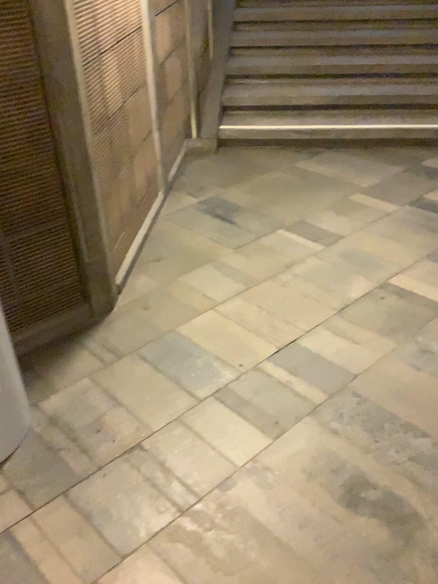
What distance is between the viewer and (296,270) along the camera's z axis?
278cm

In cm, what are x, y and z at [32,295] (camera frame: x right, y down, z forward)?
(-71, 1, 230)

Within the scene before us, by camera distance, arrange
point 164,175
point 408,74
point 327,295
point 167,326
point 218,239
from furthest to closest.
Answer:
1. point 408,74
2. point 164,175
3. point 218,239
4. point 327,295
5. point 167,326

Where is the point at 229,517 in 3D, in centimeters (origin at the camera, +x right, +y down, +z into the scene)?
(3, 62, 164)

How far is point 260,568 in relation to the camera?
4.93 ft

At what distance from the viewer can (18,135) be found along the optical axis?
2005mm

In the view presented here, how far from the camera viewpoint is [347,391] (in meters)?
2.05

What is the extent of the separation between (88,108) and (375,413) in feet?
4.95

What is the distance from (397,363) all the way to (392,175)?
1.93 meters

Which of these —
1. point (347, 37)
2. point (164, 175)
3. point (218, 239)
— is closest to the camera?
point (218, 239)

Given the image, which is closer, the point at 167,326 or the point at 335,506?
the point at 335,506

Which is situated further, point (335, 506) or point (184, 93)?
point (184, 93)

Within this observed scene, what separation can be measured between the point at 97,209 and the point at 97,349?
548mm

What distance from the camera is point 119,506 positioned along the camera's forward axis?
1686mm

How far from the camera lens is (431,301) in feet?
8.25

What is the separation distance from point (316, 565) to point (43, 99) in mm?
1664

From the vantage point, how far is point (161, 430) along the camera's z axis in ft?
6.35

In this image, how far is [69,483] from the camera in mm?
1764

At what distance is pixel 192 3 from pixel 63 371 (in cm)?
314

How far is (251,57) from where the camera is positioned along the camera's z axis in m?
4.90

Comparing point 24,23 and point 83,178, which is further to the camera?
point 83,178

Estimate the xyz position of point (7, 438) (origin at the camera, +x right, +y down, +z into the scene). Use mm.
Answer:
(-649, 452, 1849)

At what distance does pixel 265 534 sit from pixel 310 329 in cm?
96
